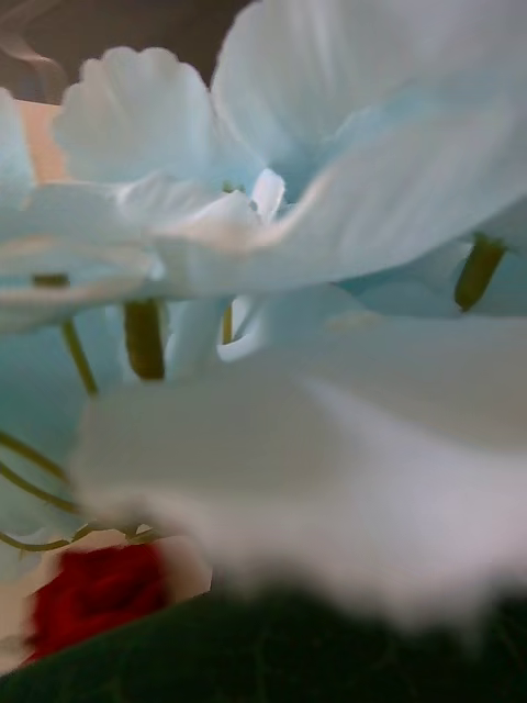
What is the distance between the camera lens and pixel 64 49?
141.9 centimetres

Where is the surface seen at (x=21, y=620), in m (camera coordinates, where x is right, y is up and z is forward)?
(-0.169, -0.191, 0.305)

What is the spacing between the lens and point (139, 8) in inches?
54.97

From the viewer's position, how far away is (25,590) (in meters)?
0.307

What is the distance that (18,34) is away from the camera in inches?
57.95

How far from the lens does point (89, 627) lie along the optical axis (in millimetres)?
235

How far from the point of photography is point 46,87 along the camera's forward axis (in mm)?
1400

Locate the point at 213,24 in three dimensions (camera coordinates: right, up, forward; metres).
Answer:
(-0.138, 1.022, 1.327)

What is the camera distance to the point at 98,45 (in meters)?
1.396

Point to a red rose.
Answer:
(93, 593)

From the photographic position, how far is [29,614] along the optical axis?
0.296 m
